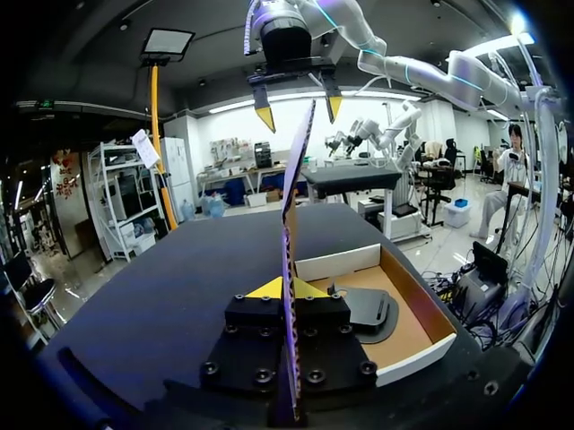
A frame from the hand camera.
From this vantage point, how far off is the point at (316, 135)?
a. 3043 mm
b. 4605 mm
b
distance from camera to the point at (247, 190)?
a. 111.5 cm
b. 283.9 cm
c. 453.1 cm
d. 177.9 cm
c
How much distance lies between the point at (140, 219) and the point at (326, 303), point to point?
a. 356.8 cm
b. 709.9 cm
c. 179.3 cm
a
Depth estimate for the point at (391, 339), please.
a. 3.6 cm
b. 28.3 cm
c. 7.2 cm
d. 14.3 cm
d
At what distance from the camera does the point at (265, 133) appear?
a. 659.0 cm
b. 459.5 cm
b
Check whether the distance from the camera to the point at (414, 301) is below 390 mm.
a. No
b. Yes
b
